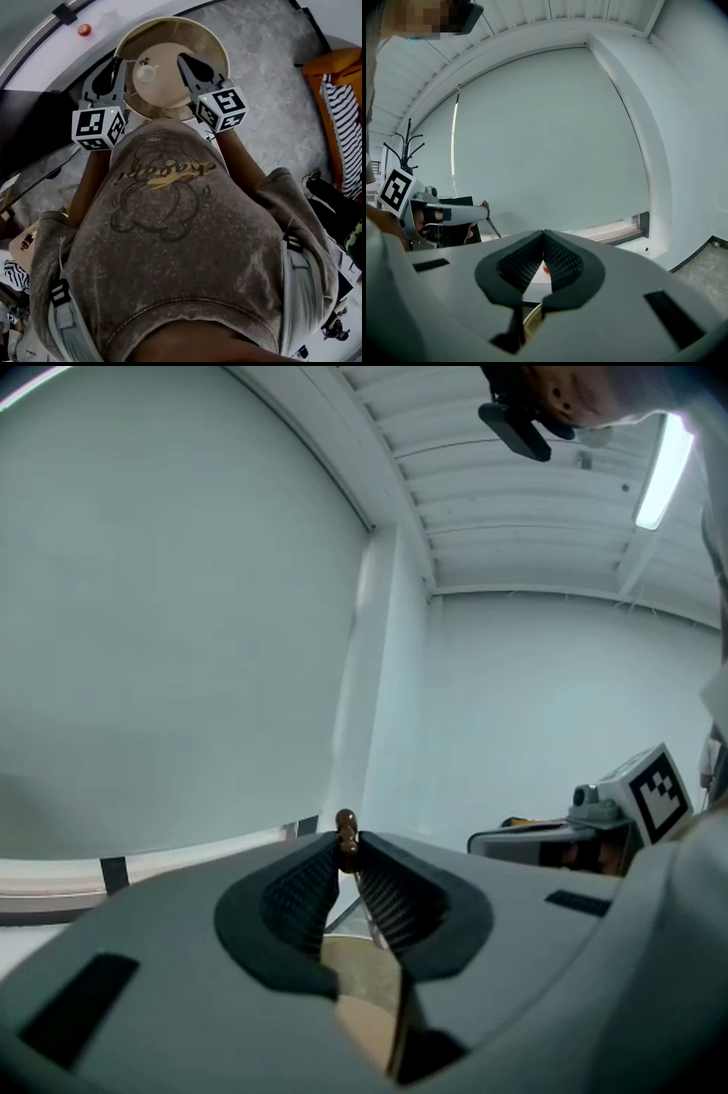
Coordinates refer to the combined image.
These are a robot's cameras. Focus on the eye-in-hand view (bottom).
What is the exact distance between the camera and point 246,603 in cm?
57.8

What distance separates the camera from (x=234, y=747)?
0.603 metres

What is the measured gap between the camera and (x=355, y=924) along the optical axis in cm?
106.4

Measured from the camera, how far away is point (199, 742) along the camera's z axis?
0.504m

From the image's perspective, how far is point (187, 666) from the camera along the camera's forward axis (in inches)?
17.73

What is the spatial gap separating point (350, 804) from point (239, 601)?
0.952 meters

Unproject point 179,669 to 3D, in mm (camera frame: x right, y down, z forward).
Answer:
(-472, -157, 435)

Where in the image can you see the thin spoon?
(346, 825)

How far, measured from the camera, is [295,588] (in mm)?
752

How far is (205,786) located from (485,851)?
2.203ft

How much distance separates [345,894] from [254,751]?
0.910 m

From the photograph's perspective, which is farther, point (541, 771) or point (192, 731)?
point (541, 771)

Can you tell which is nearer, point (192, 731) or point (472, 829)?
point (192, 731)

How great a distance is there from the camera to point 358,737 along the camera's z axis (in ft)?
3.423

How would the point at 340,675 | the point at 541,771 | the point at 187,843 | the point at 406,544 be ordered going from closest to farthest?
1. the point at 187,843
2. the point at 340,675
3. the point at 406,544
4. the point at 541,771

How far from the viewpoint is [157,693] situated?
15.39 inches

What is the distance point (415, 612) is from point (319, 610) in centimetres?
100.4

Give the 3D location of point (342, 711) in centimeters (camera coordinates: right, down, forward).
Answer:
(-11.3, -9.9, 109.8)
